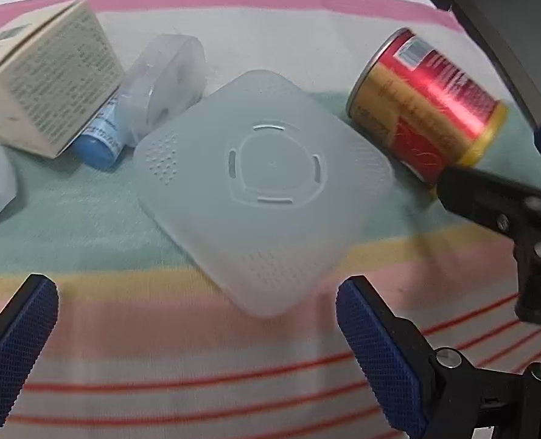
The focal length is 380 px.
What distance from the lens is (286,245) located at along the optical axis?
0.124 metres

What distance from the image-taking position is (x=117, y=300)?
12.4 centimetres

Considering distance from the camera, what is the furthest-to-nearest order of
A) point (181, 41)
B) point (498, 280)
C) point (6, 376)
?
point (498, 280) > point (181, 41) > point (6, 376)

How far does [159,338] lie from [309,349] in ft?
0.177

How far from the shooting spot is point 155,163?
12.2 centimetres

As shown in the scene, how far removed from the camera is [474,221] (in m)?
0.121

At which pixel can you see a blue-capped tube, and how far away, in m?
(99, 137), 0.130 m

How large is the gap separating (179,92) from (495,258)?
0.177 meters

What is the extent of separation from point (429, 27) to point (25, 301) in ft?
1.042

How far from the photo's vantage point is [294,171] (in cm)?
13.4

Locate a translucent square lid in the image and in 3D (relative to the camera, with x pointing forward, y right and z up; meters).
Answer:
[263,174], at (0.131, -0.002, 0.016)

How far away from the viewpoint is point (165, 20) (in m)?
0.195

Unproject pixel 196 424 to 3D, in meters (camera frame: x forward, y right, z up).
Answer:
(0.113, -0.022, -0.071)

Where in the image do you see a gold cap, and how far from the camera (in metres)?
(485, 135), 0.132 metres

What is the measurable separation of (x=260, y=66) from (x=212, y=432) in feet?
0.573

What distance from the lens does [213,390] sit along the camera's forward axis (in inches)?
4.69

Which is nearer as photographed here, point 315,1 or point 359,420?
point 359,420

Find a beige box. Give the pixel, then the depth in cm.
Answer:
(41,86), 10.5 cm

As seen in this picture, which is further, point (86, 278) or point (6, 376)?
point (86, 278)

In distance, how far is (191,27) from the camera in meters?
0.196

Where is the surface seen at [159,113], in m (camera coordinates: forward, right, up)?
(0.139, -0.043, 0.042)

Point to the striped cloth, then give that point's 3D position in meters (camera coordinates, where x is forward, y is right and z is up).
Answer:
[175, 375], at (0.118, -0.030, -0.055)

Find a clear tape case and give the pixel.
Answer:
[166,82]
